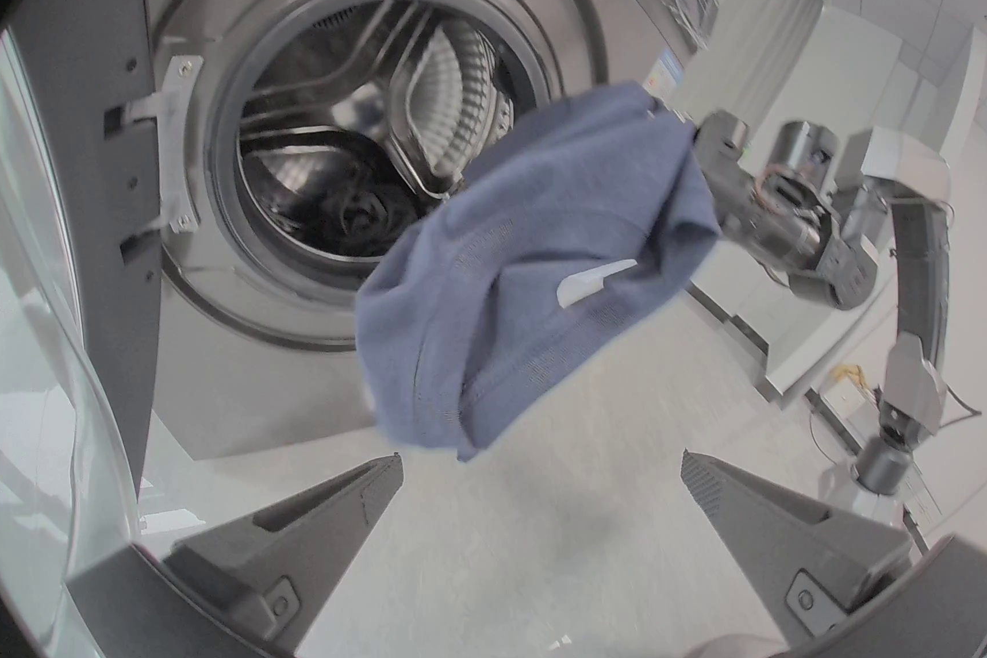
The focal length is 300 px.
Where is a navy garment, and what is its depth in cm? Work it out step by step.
Pixel: (538, 259)
Edges: (466, 190), (597, 352)
Apparent size = √((597 - 466)² + (352 - 190)²) = 208 px
Real size ≈ 10.0 cm
Depth = focal length × real size / apparent size = 300 × 10.0 / 208 = 14.4 cm
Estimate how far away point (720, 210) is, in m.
0.194
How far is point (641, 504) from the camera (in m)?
0.597
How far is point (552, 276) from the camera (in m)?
0.143
